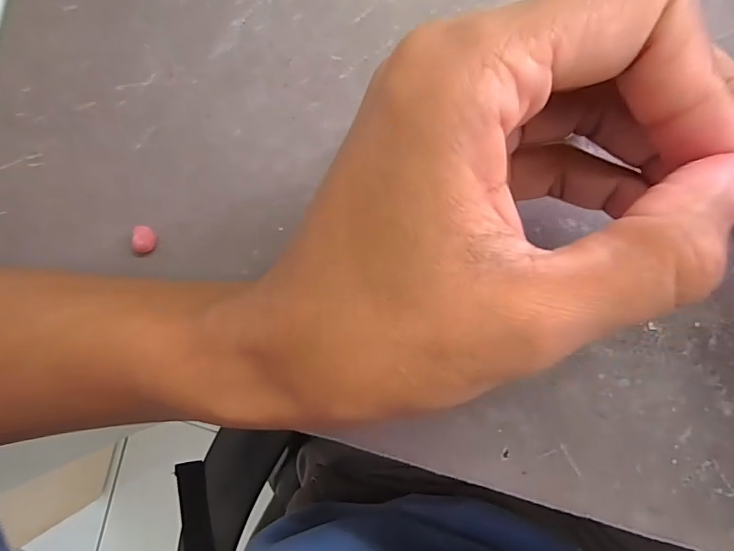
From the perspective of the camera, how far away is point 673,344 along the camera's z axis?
155 mm

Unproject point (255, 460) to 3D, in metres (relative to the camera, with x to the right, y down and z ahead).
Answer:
(-0.104, 0.172, 0.406)

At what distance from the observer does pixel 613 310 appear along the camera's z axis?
86 millimetres

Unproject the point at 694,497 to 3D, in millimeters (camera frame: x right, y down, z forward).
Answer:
(108, 74, 151)

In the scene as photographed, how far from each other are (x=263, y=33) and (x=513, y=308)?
15.6cm

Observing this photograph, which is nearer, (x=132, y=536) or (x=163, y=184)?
(x=163, y=184)

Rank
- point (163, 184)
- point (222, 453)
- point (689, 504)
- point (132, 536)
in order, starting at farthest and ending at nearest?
point (132, 536), point (222, 453), point (163, 184), point (689, 504)

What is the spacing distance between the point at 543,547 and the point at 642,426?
0.282 metres

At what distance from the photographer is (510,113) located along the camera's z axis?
8.6 cm

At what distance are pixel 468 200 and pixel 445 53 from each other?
0.027 meters

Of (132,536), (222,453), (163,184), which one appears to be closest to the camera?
(163,184)

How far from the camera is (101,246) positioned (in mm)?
178

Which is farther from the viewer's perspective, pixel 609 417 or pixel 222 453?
pixel 222 453

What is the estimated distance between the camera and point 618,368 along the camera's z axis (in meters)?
0.157

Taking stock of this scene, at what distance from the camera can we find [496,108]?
82 mm

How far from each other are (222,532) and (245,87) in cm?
38.7

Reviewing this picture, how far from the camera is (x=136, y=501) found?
1076 millimetres

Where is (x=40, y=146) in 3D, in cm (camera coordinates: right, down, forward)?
(-14.2, -5.6, 18.7)

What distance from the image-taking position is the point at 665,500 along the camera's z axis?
15.2cm

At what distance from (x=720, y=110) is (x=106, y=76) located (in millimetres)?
211

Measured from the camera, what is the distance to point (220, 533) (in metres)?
0.395

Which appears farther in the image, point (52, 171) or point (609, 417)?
point (52, 171)
